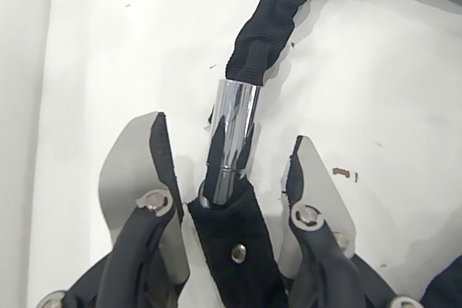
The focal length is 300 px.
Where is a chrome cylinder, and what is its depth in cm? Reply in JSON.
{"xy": [234, 111], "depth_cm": 11.5}
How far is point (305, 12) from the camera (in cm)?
17.7
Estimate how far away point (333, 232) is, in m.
0.087
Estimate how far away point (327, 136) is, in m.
0.149
